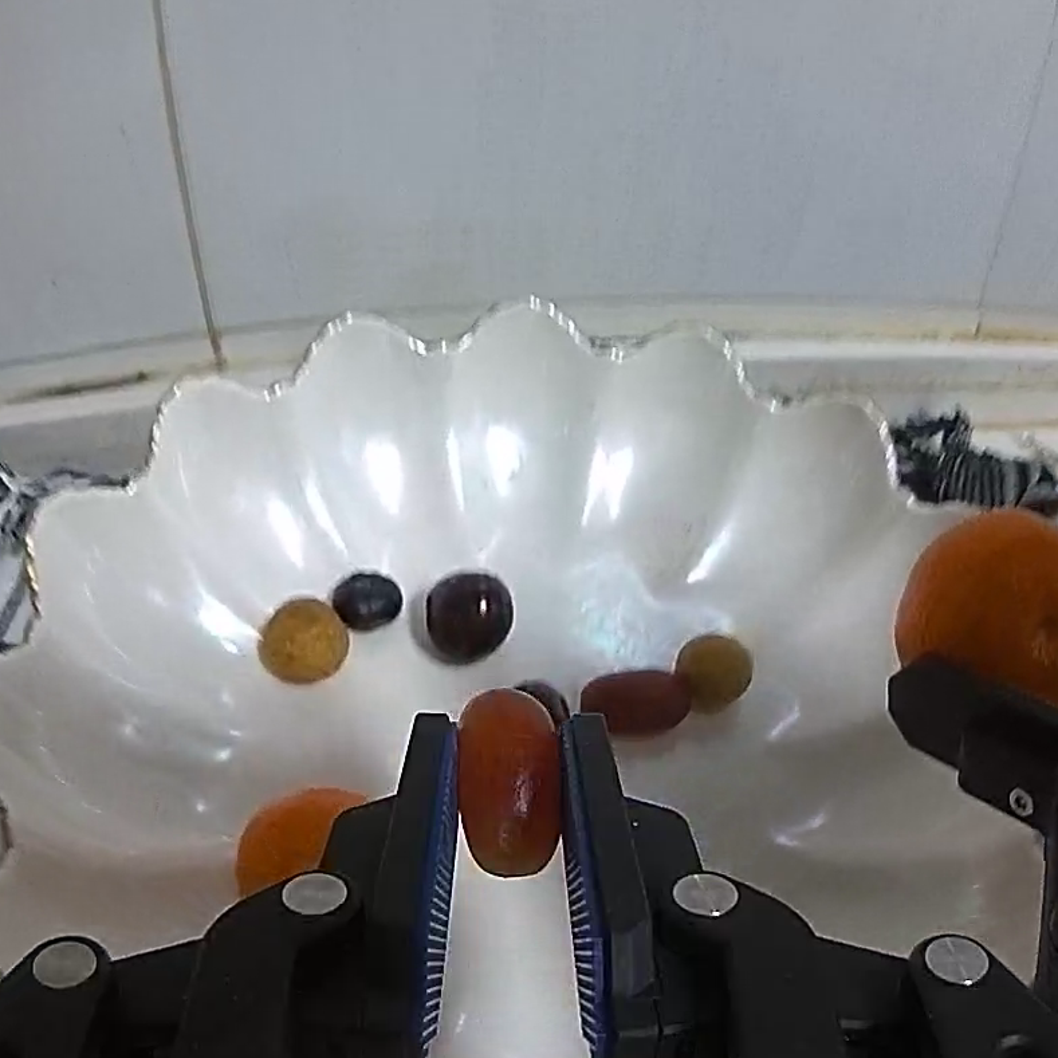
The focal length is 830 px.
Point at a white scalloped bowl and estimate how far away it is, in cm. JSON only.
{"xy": [647, 503], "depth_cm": 29.0}
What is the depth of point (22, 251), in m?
0.255
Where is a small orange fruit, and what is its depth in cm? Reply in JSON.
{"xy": [1003, 593], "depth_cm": 13.0}
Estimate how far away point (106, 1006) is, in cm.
6.1
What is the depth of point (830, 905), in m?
0.191
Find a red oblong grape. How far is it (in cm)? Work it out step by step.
Pixel: (504, 732)
Opposite edges: (508, 688), (508, 876)
Apparent span = 876 - 688 = 188 px
Actual span ≈ 2.9 cm
Distance = focal length · actual span / apparent span = 830 · 2.9 / 188 = 12.8 cm
